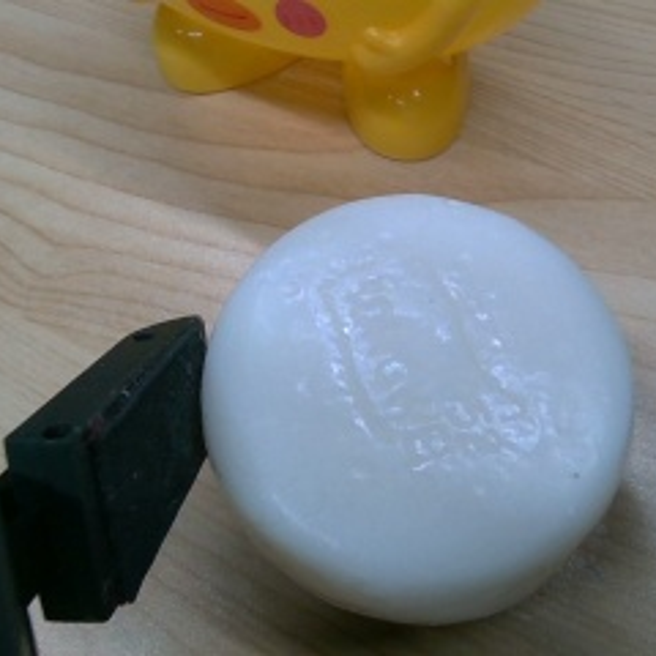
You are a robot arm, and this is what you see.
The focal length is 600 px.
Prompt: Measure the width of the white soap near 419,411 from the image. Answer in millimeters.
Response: roughly 61 mm

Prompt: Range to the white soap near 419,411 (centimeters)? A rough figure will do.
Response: roughly 8 cm

